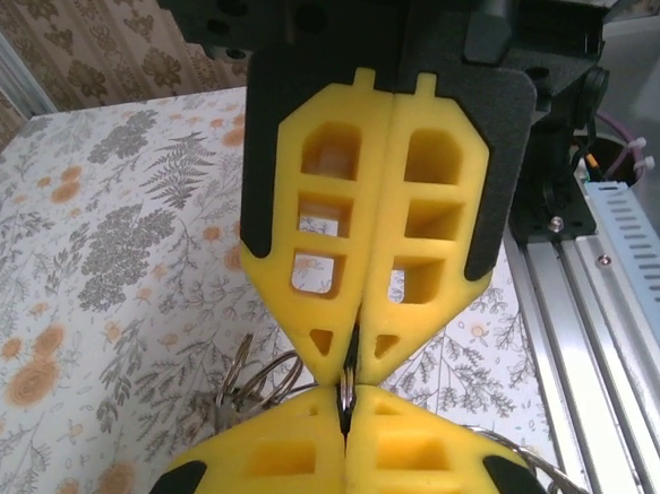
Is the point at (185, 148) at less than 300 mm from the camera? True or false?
False
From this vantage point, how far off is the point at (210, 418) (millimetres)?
347 mm
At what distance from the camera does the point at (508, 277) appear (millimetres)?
381 mm
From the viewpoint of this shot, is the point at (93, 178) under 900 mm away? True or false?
True
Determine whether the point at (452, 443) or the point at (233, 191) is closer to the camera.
The point at (452, 443)
